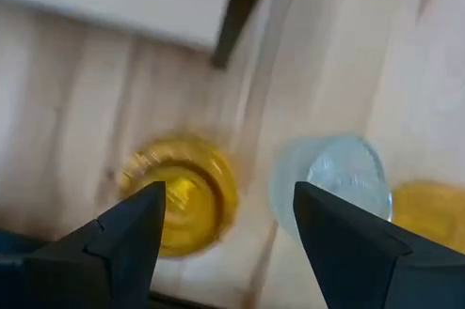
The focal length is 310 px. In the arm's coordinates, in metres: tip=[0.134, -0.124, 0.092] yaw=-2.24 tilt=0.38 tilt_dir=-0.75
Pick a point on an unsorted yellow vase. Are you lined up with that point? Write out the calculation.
Unsorted yellow vase: pixel (454, 214)
Spot straight below the gripper: (219, 177)
Error right in the picture: about 0.132 m
Error up in the picture: about -0.020 m
Picture right, in the arm's axes = (cos(yaw), sin(yaw)) = (cos(-2.24), sin(-2.24)) = (-0.620, -0.784)
Picture up, in the arm's axes = (-sin(yaw), cos(yaw)) = (0.784, -0.620)
Move = error right * picture right + error up * picture up = 0.132 * (-0.620, -0.784) + (-0.020) * (0.784, -0.620) = (-0.098, -0.091) m
Target = tip + move = (0.134, -0.124) + (-0.098, -0.091) = (0.036, -0.215) m
Distance to move = sqrt((-0.098)^2 + (-0.091)^2) = 0.134 m
Lined up (within 0.02 m)? 0.134 >= 0.02, so no
